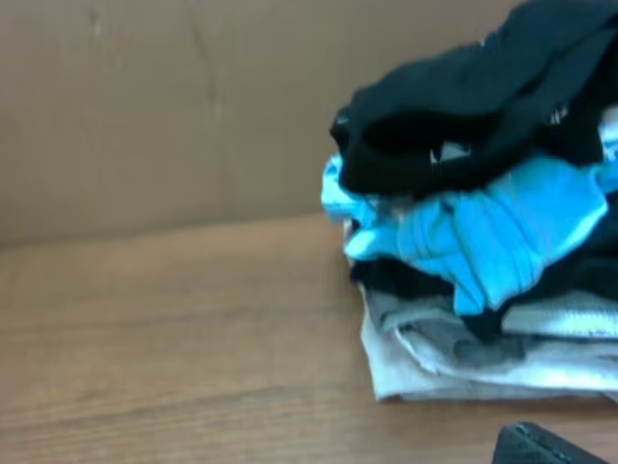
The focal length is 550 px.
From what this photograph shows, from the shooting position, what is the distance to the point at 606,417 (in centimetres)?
39.8

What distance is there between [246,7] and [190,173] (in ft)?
0.644

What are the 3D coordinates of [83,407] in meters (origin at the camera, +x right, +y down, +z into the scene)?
(-0.191, 0.149, 0.442)

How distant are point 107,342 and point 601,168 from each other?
42.9cm

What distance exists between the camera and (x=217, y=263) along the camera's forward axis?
23.58 inches

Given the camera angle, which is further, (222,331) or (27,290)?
(27,290)

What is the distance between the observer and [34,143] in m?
0.606

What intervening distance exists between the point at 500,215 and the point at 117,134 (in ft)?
1.402

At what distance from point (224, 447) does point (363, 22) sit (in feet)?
1.364

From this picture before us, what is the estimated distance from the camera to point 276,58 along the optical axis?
1.880ft

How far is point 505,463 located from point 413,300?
1.032ft

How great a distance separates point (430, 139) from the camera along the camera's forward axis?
328 millimetres

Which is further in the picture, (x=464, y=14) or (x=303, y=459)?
(x=464, y=14)

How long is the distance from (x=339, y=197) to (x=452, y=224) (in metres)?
0.113

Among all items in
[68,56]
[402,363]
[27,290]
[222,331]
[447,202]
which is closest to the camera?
[447,202]

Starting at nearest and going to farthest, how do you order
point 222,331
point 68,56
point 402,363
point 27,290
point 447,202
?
point 447,202
point 402,363
point 222,331
point 68,56
point 27,290

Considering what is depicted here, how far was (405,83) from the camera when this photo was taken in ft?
1.229

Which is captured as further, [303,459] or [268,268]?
[268,268]

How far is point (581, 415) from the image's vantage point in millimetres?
400

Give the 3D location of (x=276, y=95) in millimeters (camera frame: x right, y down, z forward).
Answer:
(-36, -146, 594)

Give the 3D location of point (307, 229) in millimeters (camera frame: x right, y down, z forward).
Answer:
(-4, -3, 634)

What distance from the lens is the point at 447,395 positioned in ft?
1.373

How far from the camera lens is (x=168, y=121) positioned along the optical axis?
602mm
